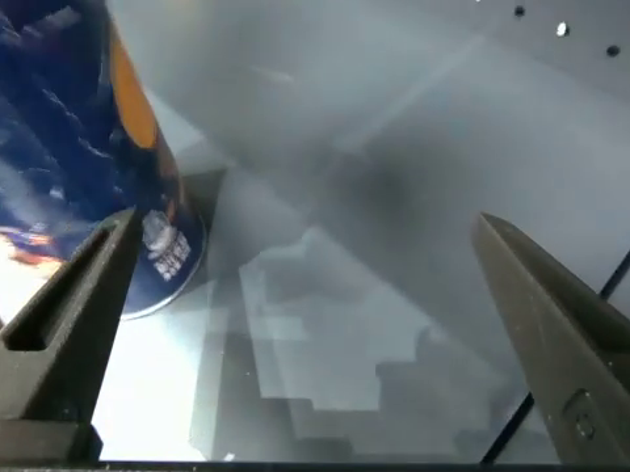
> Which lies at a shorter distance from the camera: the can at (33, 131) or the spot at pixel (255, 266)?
can at (33, 131)
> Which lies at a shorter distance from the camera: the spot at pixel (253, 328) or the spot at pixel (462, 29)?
spot at pixel (253, 328)
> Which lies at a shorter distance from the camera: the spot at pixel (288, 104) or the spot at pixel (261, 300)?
spot at pixel (261, 300)
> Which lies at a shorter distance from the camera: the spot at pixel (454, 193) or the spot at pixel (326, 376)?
spot at pixel (326, 376)
